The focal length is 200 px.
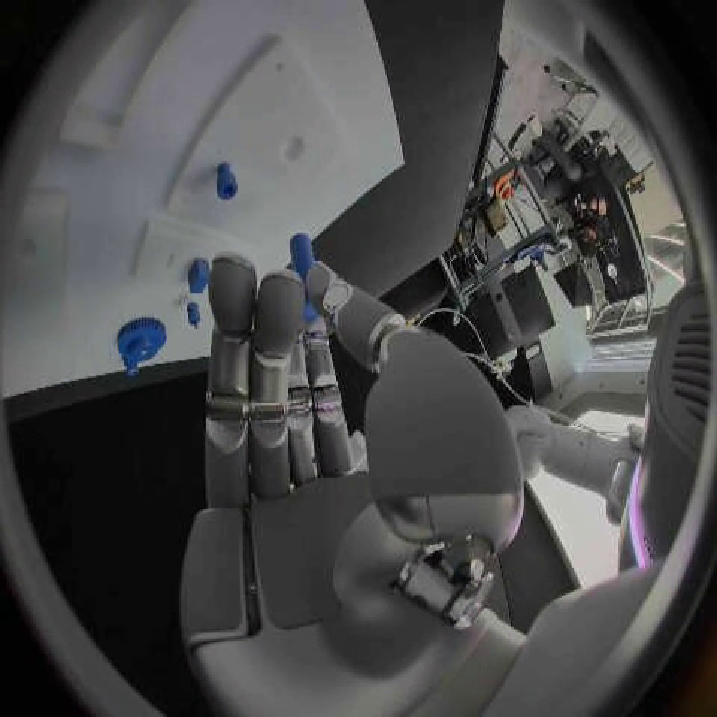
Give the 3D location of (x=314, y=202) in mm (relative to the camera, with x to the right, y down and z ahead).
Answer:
(-37, -122, 172)

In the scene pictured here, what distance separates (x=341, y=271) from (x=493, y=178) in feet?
3.43

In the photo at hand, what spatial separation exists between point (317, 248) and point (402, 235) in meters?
0.18

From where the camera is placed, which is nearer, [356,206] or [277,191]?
[277,191]

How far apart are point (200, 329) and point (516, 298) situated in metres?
1.31

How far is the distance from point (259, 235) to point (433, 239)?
40.7 cm

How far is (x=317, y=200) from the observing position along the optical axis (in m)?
0.17

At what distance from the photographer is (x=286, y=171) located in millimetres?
124

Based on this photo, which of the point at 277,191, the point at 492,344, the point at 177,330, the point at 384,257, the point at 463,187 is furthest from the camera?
the point at 492,344

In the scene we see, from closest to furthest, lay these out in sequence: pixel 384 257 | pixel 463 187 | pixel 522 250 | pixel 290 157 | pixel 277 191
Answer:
1. pixel 290 157
2. pixel 277 191
3. pixel 463 187
4. pixel 384 257
5. pixel 522 250

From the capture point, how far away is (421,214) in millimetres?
298

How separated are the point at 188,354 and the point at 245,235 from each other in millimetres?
219

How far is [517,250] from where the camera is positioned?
76.8cm

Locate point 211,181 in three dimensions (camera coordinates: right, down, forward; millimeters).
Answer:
(-94, -95, 94)

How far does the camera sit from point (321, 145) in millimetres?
119

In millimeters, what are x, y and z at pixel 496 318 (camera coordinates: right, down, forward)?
(833, -180, 977)

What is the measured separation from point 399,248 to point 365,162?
0.814 feet

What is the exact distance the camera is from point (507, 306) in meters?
0.90

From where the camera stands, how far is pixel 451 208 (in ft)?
1.05

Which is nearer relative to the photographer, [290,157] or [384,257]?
[290,157]

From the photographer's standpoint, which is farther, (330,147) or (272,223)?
(272,223)

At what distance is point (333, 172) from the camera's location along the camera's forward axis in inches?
5.91

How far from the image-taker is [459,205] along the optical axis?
1.053 ft
